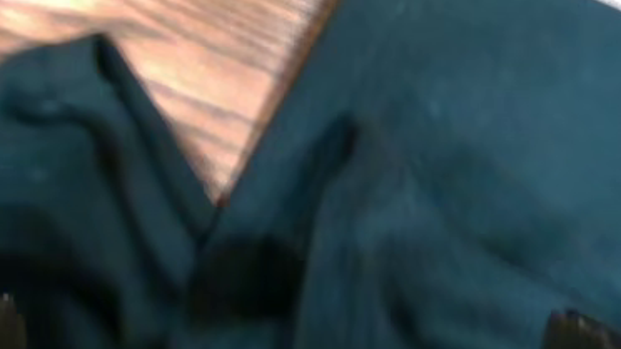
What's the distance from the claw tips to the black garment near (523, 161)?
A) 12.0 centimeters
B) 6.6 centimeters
A) 12.0 centimeters
